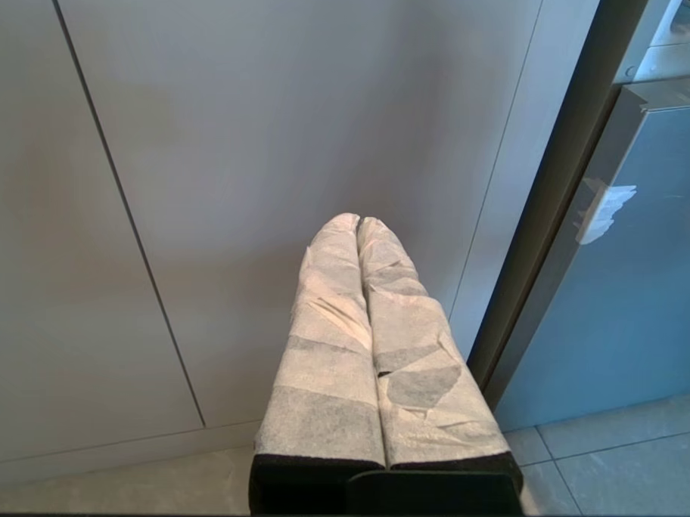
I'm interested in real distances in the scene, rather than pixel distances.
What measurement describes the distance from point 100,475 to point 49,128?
0.807m

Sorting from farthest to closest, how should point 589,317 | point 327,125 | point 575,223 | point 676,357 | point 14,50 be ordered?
point 676,357 > point 589,317 > point 575,223 > point 327,125 > point 14,50

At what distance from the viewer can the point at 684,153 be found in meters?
0.595

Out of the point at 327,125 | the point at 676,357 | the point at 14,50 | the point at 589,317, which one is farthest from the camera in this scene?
the point at 676,357

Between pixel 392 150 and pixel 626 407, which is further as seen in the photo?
pixel 626 407

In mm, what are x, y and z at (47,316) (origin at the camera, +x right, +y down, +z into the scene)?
(-398, 77, 627)

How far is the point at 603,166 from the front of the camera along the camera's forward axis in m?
0.608

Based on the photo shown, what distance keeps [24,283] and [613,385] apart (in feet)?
3.523

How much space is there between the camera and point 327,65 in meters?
0.486

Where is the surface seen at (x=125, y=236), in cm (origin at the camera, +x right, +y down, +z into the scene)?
(-26.4, -2.7, 57.0)

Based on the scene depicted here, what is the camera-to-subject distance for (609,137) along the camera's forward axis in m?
0.591

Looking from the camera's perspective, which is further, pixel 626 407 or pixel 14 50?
pixel 626 407

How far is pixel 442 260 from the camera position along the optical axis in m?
0.751

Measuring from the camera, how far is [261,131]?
519mm

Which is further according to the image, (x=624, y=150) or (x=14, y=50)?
(x=624, y=150)

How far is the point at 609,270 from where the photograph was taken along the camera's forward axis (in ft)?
2.406

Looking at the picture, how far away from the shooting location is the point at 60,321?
64.1cm

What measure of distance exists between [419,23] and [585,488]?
982 mm

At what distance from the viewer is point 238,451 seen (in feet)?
3.383

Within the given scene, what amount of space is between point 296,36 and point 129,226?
0.286 m

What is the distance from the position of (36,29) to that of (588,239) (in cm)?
65.4

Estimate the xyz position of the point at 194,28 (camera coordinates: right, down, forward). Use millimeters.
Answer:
(-135, -204, 429)

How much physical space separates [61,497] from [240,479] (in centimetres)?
35.9
